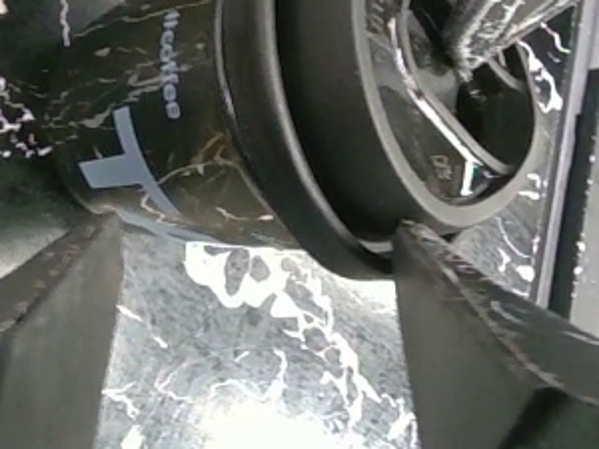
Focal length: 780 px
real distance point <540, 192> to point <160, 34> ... 300 mm
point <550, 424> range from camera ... 74 mm
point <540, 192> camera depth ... 415 mm
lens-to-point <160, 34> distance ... 160 mm
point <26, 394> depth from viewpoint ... 91 mm
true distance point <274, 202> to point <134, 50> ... 55 mm
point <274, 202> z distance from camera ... 139 mm
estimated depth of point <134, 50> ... 167 mm
